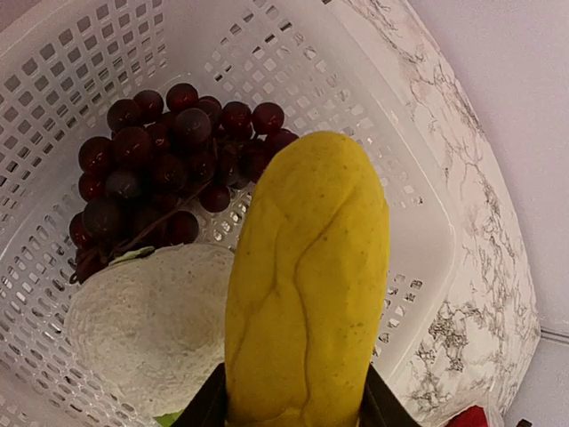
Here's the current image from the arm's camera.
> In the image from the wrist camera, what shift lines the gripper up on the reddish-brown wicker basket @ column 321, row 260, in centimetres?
The camera can't see the reddish-brown wicker basket from here.
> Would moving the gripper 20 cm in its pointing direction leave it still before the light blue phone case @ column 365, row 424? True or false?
No light blue phone case in view, so I can't say.
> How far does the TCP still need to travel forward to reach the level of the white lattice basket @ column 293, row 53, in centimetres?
approx. 11.2 cm
